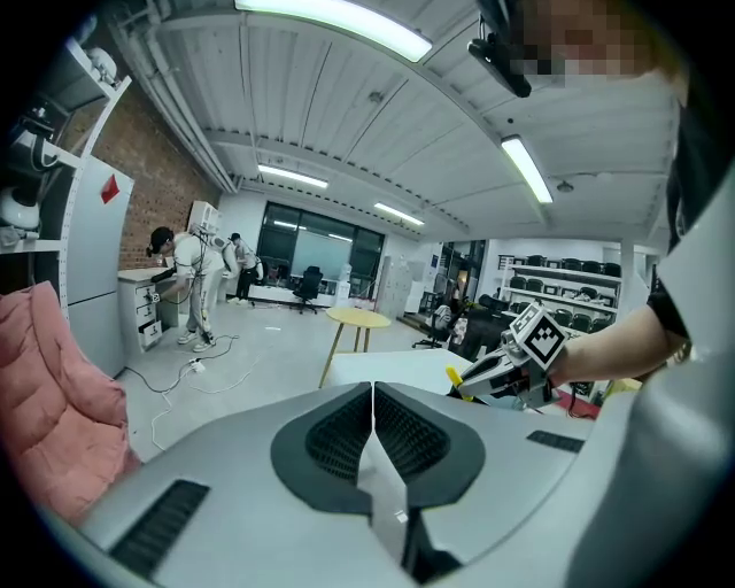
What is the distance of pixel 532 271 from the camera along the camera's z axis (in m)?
2.436

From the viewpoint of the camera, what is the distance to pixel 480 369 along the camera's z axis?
0.287 meters

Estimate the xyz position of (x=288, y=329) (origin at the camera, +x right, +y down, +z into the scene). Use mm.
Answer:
(-1417, 568, 2812)

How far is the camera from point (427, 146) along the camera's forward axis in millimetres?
1778

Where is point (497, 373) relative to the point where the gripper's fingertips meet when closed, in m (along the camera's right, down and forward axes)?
(0.196, 0.071, 0.118)

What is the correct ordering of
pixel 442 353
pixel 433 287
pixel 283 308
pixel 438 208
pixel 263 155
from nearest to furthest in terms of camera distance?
1. pixel 442 353
2. pixel 263 155
3. pixel 438 208
4. pixel 283 308
5. pixel 433 287

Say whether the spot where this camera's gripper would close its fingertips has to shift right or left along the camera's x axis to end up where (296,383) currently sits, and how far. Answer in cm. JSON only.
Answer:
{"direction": "left", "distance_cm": 73.4}

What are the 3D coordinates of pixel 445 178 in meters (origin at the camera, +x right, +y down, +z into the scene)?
(1.205, -1.918, 2.375)

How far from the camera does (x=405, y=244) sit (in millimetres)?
5367

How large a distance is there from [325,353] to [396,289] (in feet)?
11.178

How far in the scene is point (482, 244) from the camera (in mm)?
5004

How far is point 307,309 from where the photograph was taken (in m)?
4.320

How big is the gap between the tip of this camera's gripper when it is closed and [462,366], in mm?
734

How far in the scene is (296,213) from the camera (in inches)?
166.80

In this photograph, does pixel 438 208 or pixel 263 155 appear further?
pixel 438 208

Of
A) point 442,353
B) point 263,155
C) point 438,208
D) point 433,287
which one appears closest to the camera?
point 442,353

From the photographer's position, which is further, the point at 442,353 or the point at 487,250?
the point at 487,250

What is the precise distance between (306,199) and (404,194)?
2.592 m

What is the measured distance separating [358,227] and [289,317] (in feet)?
10.632

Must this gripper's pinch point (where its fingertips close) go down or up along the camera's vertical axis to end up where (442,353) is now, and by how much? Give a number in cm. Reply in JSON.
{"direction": "down", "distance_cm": 23.6}

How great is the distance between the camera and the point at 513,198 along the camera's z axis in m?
2.156

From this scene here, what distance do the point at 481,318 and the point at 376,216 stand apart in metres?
4.278

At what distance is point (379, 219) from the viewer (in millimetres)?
4957

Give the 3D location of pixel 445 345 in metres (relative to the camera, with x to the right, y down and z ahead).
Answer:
(1.480, 0.975, 3.238)

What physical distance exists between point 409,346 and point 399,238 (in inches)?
137.13

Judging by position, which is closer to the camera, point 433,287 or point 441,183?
point 441,183

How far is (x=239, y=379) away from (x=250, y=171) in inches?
162.59
